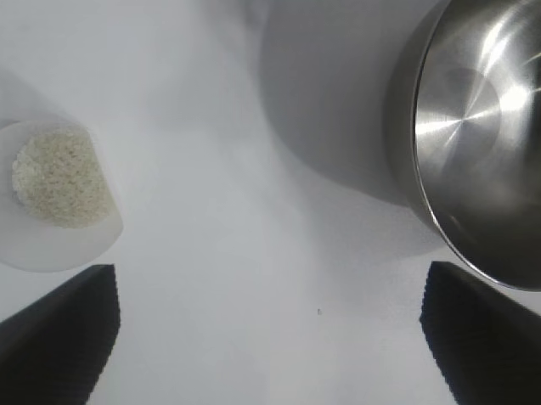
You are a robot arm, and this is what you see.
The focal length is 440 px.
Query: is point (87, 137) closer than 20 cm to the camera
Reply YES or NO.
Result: NO
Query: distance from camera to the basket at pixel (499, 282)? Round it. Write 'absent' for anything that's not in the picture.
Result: absent
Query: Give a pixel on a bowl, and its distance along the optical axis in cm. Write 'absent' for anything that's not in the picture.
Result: (482, 126), 33 cm
